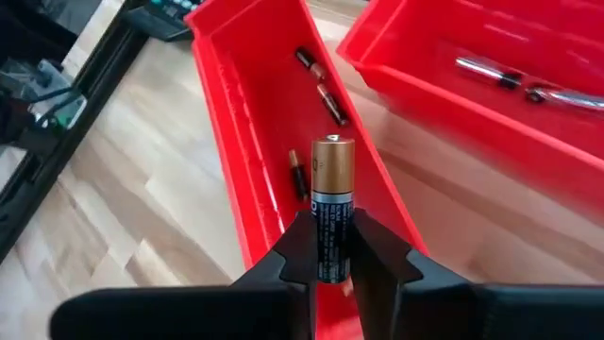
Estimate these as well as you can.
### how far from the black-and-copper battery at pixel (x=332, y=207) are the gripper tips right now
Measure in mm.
Something like 19 millimeters.

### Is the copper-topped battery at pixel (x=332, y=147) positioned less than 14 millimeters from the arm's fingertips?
no

